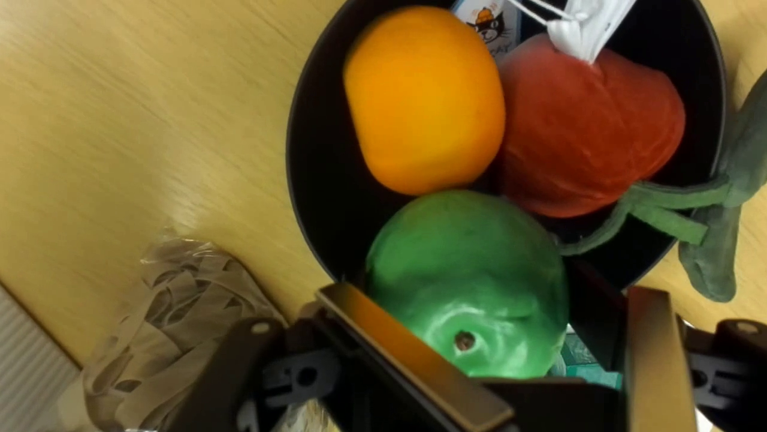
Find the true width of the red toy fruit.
0.065 metres

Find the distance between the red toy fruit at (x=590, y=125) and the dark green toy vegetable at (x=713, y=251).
0.088 metres

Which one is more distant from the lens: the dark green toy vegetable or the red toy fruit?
the dark green toy vegetable

